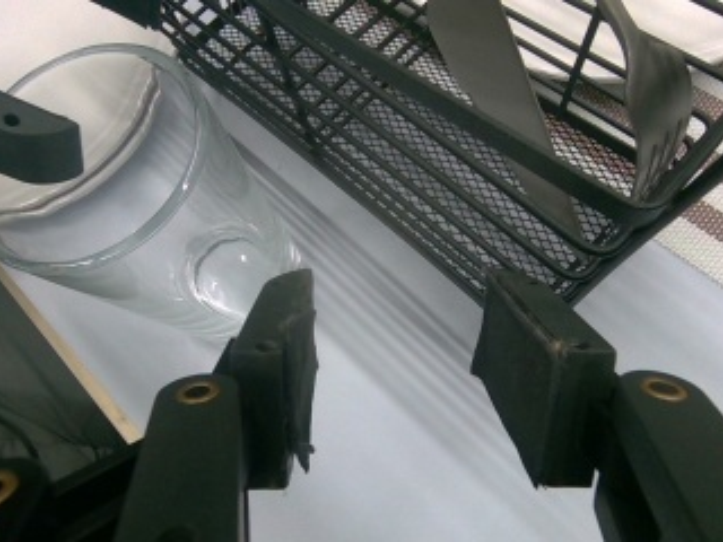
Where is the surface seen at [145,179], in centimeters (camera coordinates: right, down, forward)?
(-10.7, -4.6, 24.2)

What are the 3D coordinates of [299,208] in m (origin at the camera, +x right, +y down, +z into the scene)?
(-0.029, -0.029, 0.227)

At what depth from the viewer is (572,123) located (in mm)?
219

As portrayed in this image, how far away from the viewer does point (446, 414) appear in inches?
7.49

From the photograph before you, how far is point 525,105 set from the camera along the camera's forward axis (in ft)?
0.440

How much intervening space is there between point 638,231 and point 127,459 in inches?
3.61

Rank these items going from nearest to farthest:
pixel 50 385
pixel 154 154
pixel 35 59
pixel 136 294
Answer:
pixel 136 294
pixel 154 154
pixel 35 59
pixel 50 385

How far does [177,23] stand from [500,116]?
0.511 ft

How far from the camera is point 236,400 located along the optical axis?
69 mm

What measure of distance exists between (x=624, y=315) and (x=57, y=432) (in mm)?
327

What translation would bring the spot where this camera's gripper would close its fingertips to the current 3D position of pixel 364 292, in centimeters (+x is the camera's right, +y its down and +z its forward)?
(-0.6, 0.2, 9.8)

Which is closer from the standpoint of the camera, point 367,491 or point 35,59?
point 367,491

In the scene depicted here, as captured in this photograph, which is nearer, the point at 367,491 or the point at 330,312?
the point at 367,491

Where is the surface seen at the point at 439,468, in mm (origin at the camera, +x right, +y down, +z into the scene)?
(29, 74, 185)

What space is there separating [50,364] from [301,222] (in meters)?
0.198

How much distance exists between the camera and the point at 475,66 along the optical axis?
13.3 cm

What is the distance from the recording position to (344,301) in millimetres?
210

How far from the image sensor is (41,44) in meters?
0.272

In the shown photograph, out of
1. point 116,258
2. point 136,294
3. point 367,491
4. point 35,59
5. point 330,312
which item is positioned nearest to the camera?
point 116,258

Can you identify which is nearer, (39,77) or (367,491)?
(39,77)

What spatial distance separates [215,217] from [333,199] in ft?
0.334

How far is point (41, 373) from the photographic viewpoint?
298 millimetres

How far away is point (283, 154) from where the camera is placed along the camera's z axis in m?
0.237

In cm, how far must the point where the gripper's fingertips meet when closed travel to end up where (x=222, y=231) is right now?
5.5

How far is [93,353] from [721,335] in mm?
259

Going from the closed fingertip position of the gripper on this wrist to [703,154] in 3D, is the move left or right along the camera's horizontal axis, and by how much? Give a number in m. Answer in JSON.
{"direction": "right", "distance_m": 0.045}

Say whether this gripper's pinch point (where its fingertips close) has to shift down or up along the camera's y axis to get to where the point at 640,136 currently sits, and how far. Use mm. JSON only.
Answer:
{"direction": "up", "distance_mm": 45}
